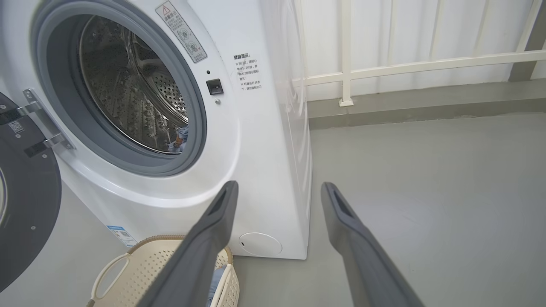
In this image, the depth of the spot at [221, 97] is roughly 319 millimeters.
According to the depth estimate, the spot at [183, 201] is 467 millimeters from the camera.
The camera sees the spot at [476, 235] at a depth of 485 millimeters.
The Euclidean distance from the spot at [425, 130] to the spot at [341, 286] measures 805 millimeters.
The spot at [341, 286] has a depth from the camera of 454 millimeters.
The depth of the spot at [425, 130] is 916 millimeters.
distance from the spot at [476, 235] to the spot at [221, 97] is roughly 661 millimeters
